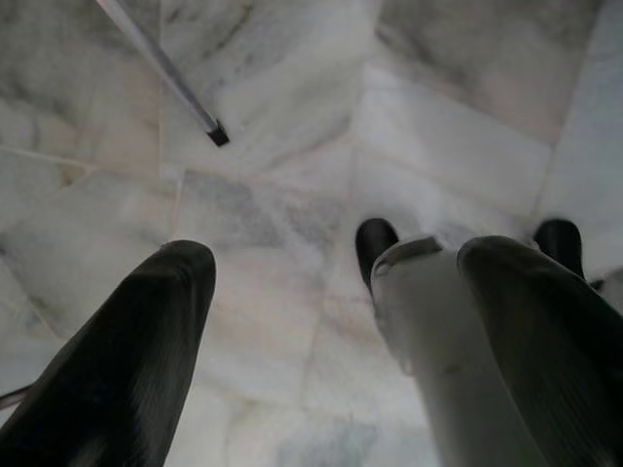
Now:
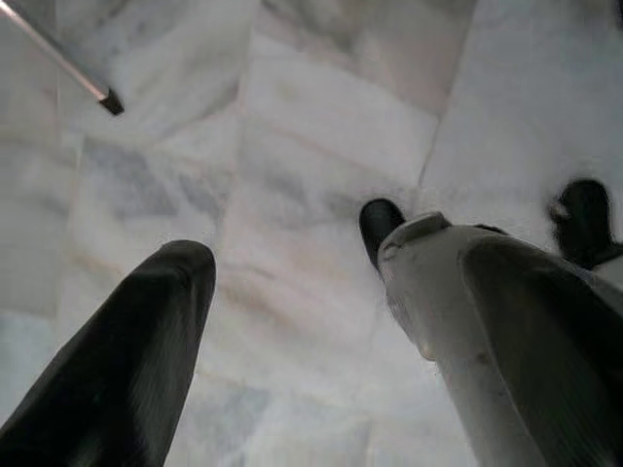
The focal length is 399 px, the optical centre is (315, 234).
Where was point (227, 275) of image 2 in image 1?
[336, 308]
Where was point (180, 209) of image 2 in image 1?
[286, 240]
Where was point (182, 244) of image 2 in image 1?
on the gripper
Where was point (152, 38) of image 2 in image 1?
[261, 69]
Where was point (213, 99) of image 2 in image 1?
[324, 130]
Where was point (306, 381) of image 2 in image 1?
[415, 414]
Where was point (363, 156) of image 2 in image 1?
[477, 186]
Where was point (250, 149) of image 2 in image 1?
[362, 180]
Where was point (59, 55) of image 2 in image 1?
[183, 90]
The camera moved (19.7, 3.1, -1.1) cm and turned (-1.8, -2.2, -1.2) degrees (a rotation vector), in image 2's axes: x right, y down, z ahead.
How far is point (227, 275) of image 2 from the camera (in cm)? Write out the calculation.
Match in image 1: (336, 308)
Lens distortion: small
With the camera's turn undone = (336, 308) rotated by (1.8, 2.2, 1.2) degrees = (350, 296)
Parallax in x = 350 − 227 = 123 px
Pixels from centre = 350 − 315 = 35 px
Depth = (focal length × move right − pixels from centre × move ahead) / parallax = (399 × 19.7 − 35 × (-1.1)) / 123 = (7860.3 − (-38.5)) / 123 = 7898.8 / 123 = 64.2 cm
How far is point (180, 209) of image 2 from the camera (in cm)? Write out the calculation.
Match in image 1: (286, 240)
Lens distortion: small
With the camera's turn undone = (286, 240) rotated by (1.8, 2.2, 1.2) degrees = (301, 227)
Parallax in x = 301 − 180 = 121 px
Pixels from centre = 301 − 315 = -14 px
Depth = (focal length × move right − pixels from centre × move ahead) / parallax = (399 × 19.7 − (-14) × (-1.1)) / 121 = (7860.3 − 15.4) / 121 = 7844.9 / 121 = 64.8 cm
